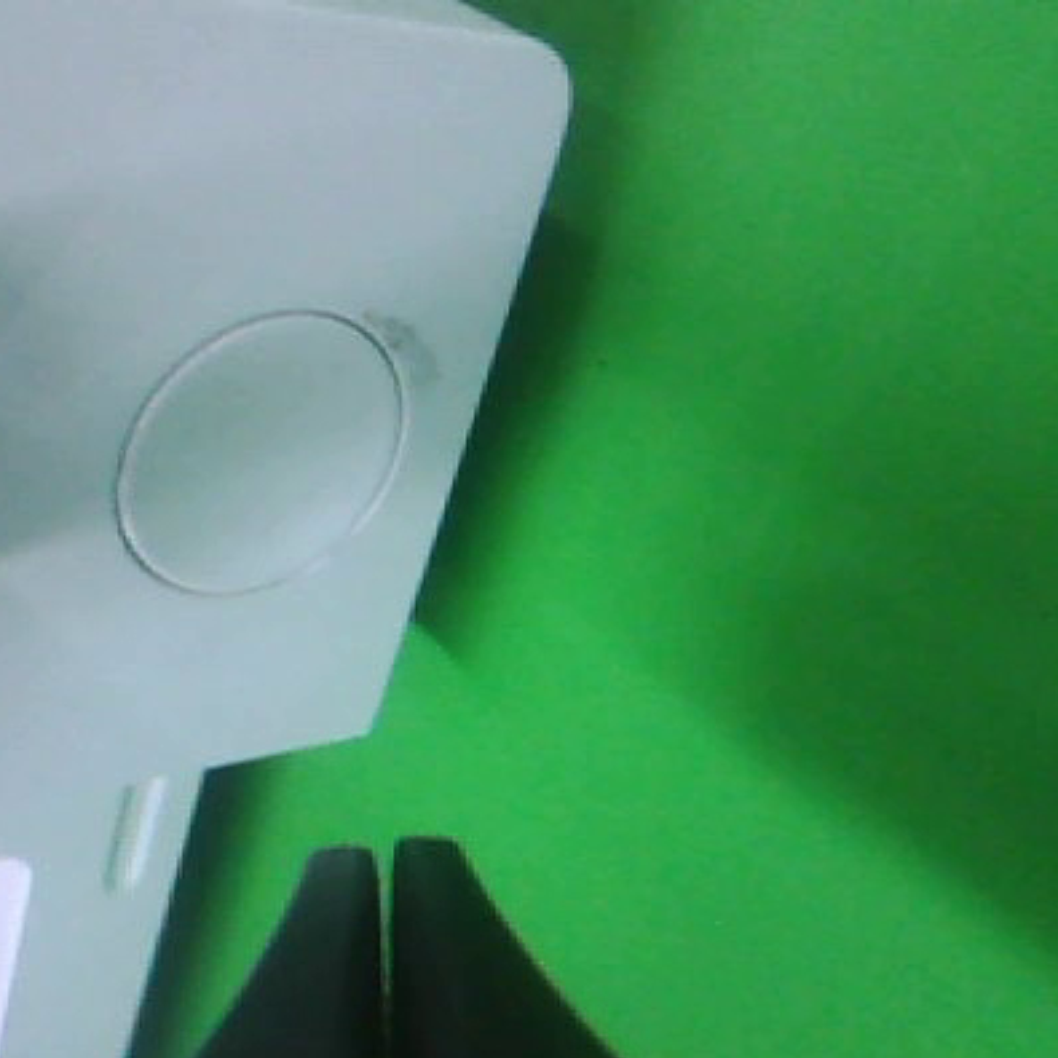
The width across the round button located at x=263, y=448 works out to 3 centimeters.
